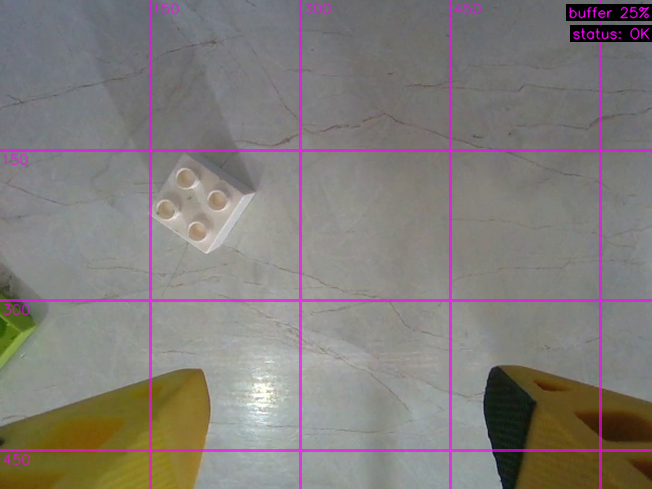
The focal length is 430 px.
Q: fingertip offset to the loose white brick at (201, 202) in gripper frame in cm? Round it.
left: 6 cm, then up: 0 cm, then forward: 10 cm
